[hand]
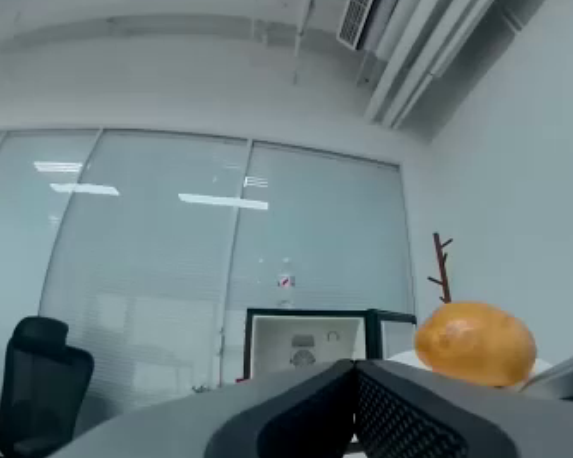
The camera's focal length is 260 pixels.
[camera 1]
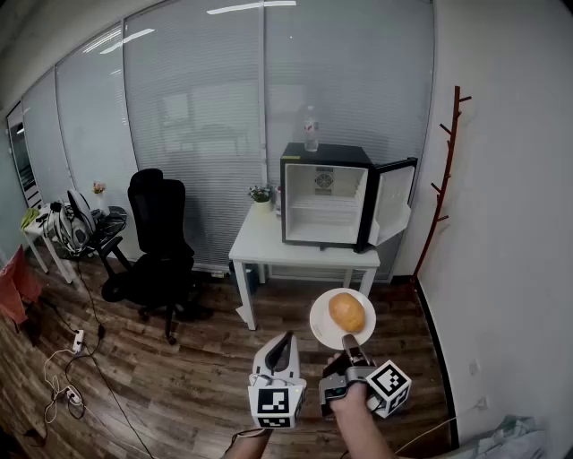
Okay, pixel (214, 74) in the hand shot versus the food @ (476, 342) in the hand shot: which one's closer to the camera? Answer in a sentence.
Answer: Pretty sure it's the food @ (476, 342) in the hand shot.
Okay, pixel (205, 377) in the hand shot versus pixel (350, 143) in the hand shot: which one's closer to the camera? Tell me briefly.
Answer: Pixel (205, 377) in the hand shot, I think.
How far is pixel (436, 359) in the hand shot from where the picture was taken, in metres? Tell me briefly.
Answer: About 0.16 metres from the camera.
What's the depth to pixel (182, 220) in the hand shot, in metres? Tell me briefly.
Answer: 1.46 metres.
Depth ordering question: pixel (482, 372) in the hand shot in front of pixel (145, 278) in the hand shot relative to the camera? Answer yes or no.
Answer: Yes.
